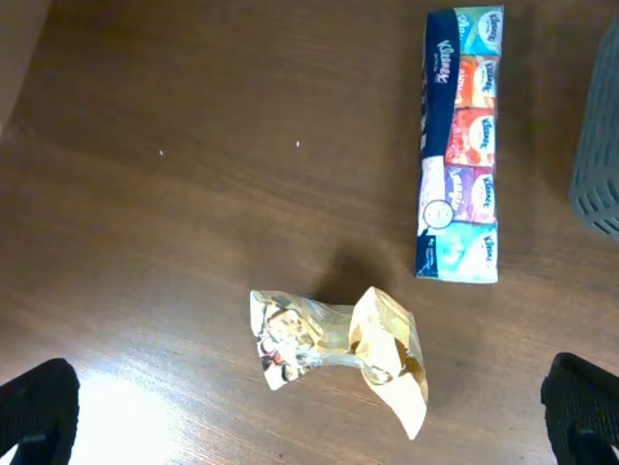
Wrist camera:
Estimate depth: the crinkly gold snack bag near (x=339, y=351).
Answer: Roughly 37.9 cm
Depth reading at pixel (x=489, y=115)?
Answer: Roughly 38.1 cm
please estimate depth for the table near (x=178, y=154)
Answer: Roughly 50.4 cm
